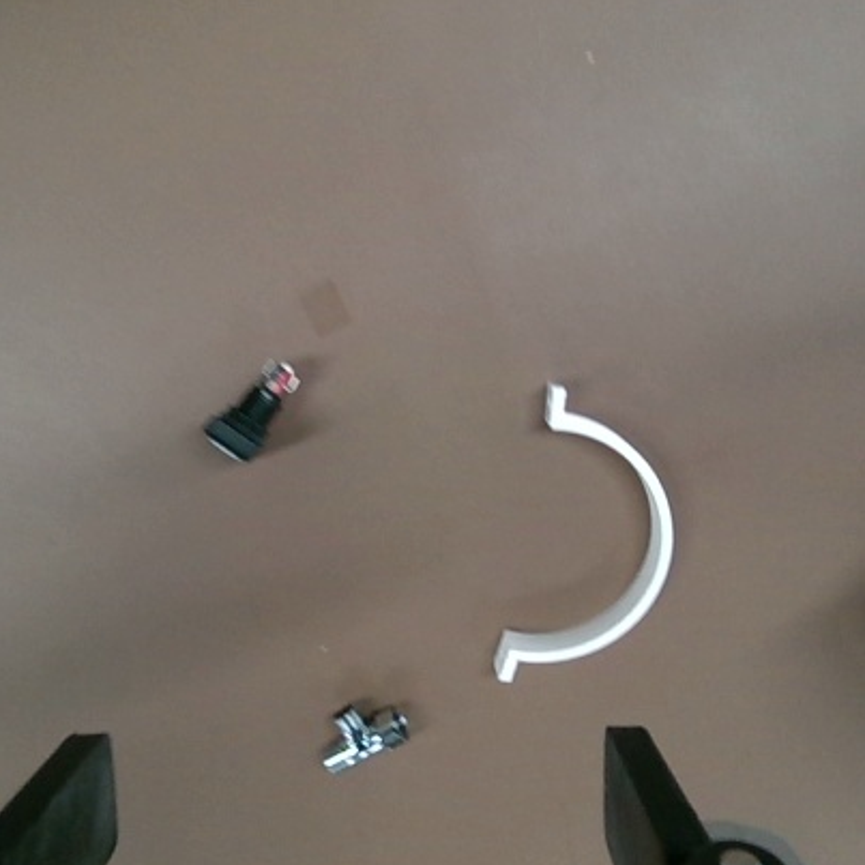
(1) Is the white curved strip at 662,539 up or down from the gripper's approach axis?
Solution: down
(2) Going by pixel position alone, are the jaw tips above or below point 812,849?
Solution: above
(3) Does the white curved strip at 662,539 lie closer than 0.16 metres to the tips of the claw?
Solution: no
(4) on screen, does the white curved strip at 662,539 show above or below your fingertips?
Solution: above
